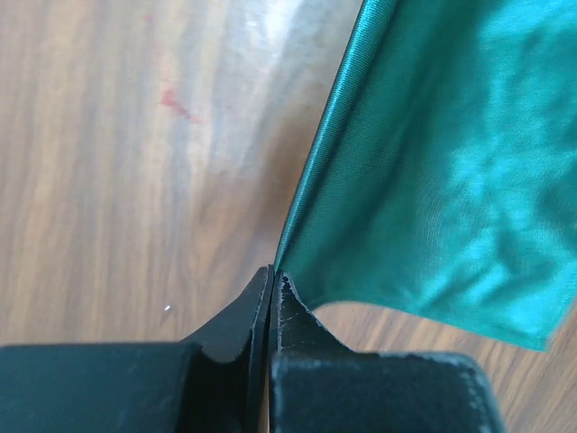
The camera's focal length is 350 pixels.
Distance the end effector must still advance to draw level with the cloth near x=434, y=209?
a) 17mm
b) 9mm
c) 34mm
d) 68mm
d
